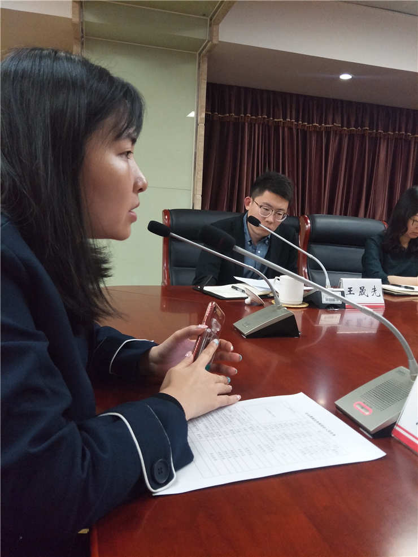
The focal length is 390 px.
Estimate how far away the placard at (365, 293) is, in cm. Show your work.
Edge pixels: (340, 286), (382, 286)
Real size ≈ 14.7 cm
Size in pixels = 382 - 340 = 42 px
Distance = focal length * real size / size in pixels = 390 * 14.7 / 42 = 136.5 cm
